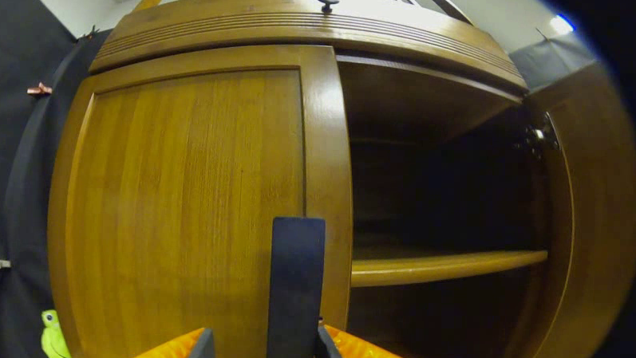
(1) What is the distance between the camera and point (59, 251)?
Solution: 132 millimeters
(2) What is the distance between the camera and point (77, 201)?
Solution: 151 millimeters
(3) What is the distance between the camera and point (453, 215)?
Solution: 430 millimeters
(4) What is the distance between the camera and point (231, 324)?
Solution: 152 millimeters
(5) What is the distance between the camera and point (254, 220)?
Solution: 172 millimeters
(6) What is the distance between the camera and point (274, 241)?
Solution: 134 millimeters
